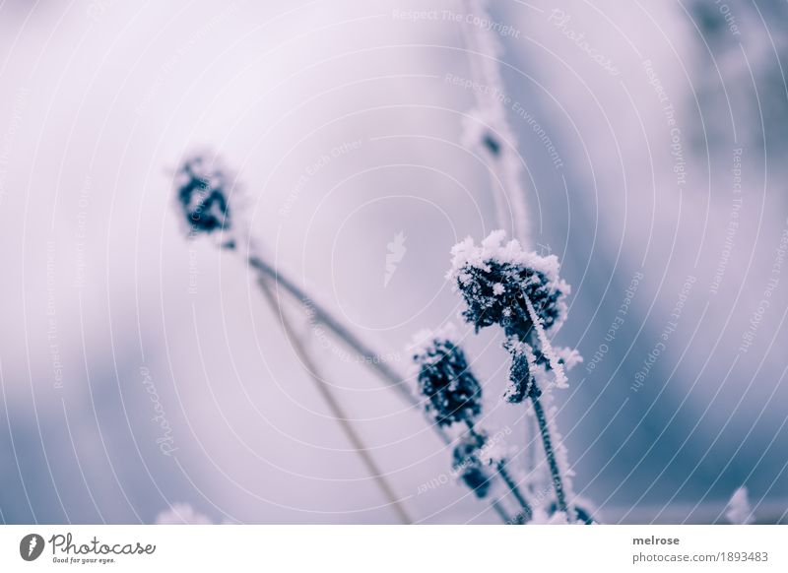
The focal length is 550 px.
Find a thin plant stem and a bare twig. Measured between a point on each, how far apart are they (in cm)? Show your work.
Thin plant stem: pixel (345, 338), depth ≈ 10.0 cm
Bare twig: pixel (334, 405), depth ≈ 10.0 cm
Difference in the image plane ≈ 1.2 cm
Depth difference = 10.0 - 10.0 = 0.0 cm
Distance = √(difference in the image plane² + depth difference²) = √(1.2² + 0.0²) = 1.2 cm
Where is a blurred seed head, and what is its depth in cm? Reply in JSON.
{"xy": [446, 380], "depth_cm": 9.9}
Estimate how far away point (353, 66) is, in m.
0.102
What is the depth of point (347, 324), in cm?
10.0
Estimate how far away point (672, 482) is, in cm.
10.0
